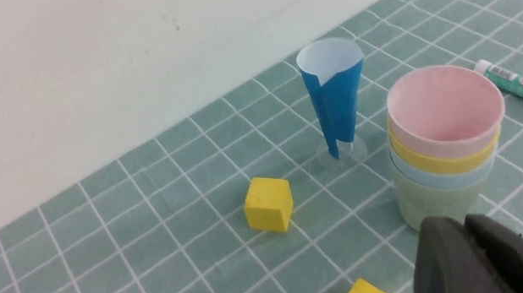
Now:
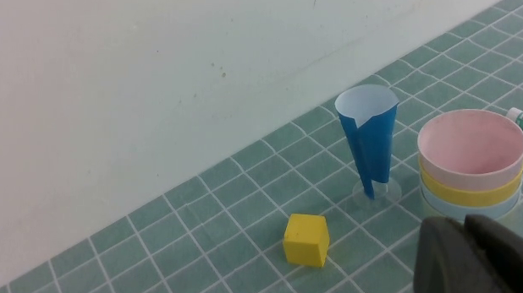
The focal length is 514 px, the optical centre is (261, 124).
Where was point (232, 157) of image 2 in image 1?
[190, 117]
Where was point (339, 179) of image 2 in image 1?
[303, 138]
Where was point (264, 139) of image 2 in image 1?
[224, 98]
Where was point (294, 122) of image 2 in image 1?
[255, 78]
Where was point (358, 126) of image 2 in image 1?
[321, 83]
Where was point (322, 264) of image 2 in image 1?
[285, 229]
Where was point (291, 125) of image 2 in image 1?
[253, 82]
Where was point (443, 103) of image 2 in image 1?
[409, 56]
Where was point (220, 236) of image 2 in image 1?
[179, 201]
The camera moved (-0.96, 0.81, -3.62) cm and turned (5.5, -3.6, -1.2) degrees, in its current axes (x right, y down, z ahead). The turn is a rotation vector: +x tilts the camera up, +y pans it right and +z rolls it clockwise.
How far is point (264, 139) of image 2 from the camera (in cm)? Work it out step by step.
Match in image 1: (224, 98)
Lens distortion: small
Without the rotation = (224, 98) rotated by (-5.5, 3.6, 1.2) degrees = (256, 147)
Shift in x = 256 − 264 = -8 px, too small to triangulate
Estimated depth ≈ 70.1 cm
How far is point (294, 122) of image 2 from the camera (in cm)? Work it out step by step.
Match in image 1: (255, 78)
Lens distortion: small
Without the rotation = (255, 78) rotated by (-5.5, 3.6, 1.2) degrees = (288, 128)
Shift in x = 288 − 294 = -6 px, too small to triangulate
Estimated depth ≈ 71.9 cm
